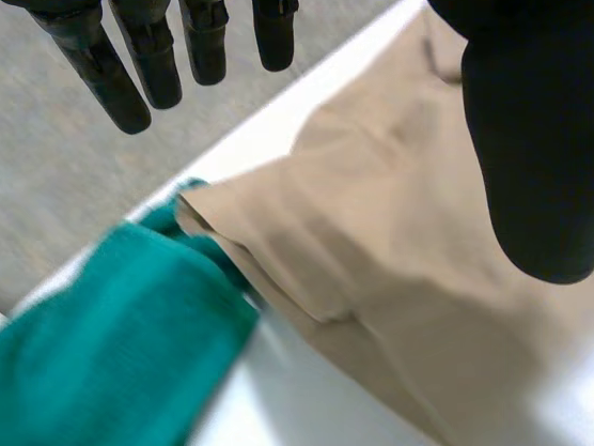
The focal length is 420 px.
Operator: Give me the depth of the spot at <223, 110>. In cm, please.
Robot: 62.3cm
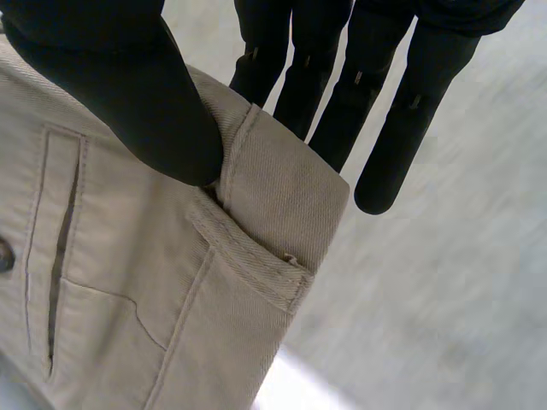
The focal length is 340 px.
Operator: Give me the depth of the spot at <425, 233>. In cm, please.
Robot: 49.1cm
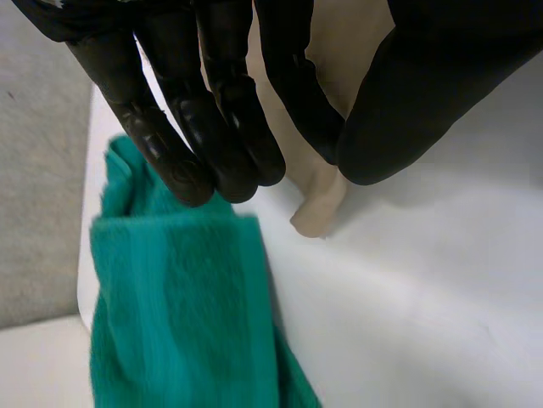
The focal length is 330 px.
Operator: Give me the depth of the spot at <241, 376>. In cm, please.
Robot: 19.8cm
